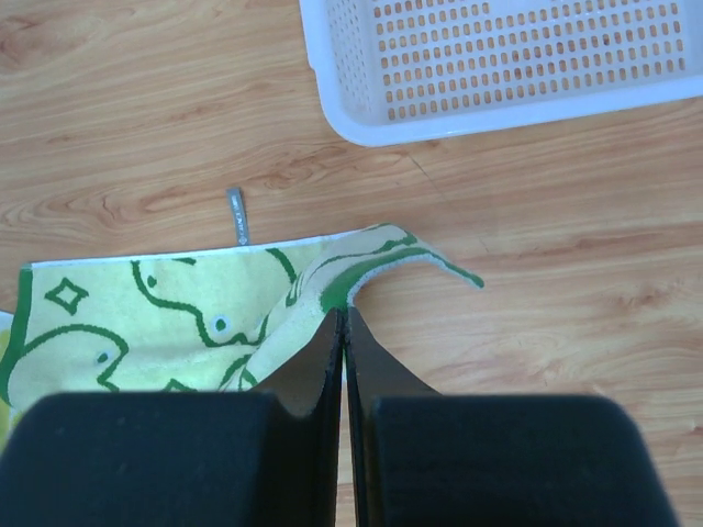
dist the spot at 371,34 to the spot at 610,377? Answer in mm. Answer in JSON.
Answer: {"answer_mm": 370}
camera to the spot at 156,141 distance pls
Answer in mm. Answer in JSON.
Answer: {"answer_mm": 415}
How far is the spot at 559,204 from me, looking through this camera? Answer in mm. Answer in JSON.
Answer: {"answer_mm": 372}
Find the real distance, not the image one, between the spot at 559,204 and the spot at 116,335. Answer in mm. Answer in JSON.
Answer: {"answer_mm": 434}
